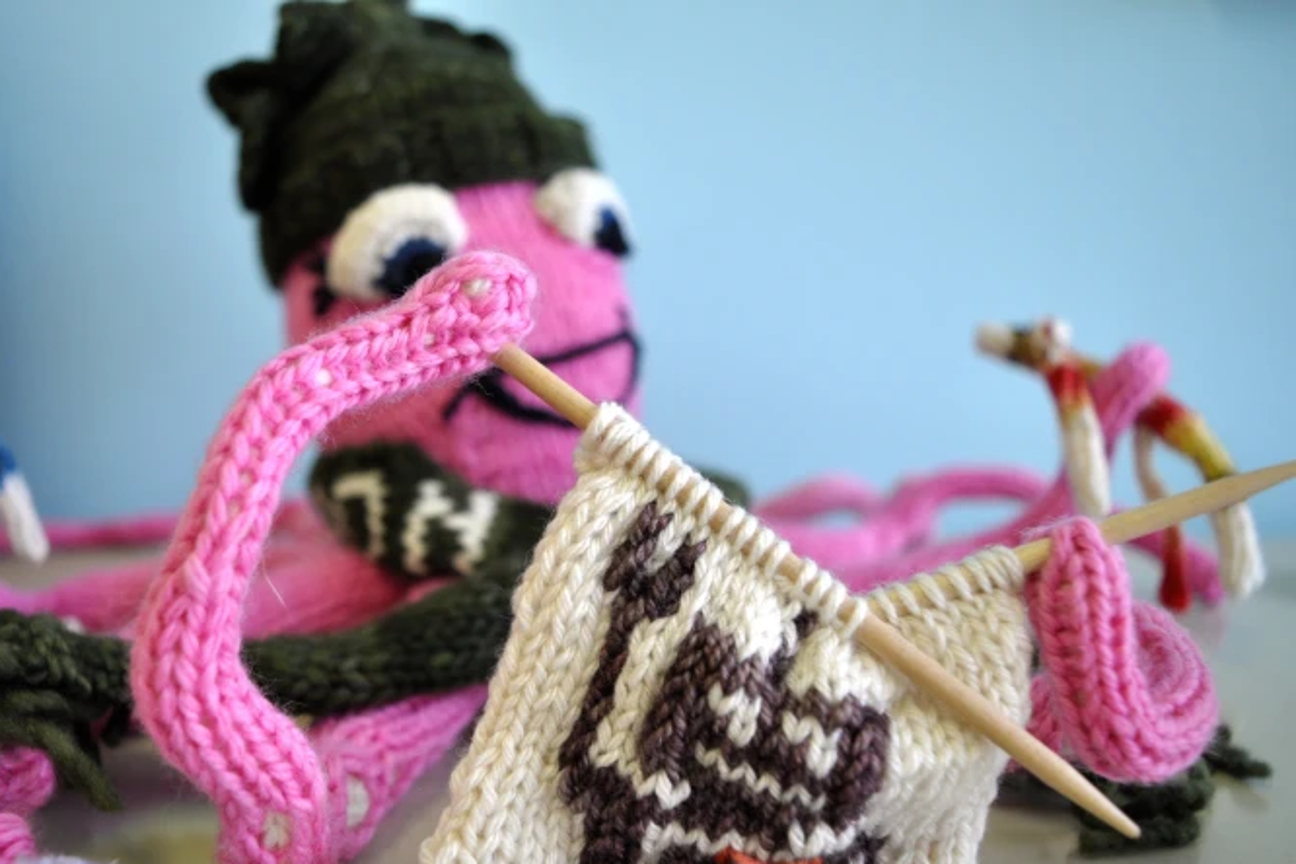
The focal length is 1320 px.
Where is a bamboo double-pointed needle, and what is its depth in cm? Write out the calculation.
Position in the image: (874, 633)
Opposite edges: (501, 353), (1137, 831)
Span in pixels = sqrt((1137 - 501)^2 + (831 - 353)^2) = 796 px
Physical span: about 15.3 cm
Depth = focal length * physical span / span in pixels = 1320 * 15.3 / 796 = 25.4 cm
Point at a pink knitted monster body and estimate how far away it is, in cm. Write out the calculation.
Position in the image: (491, 399)
Opposite edges: (331, 446), (623, 283)
Span in pixels = sqrt((623 - 331)^2 + (446 - 283)^2) = 334 px
Physical span: about 9.2 cm
Depth = focal length * physical span / span in pixels = 1320 * 9.2 / 334 = 36.4 cm
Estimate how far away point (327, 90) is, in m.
0.383
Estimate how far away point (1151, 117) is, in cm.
50.4
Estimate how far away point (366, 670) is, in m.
0.314
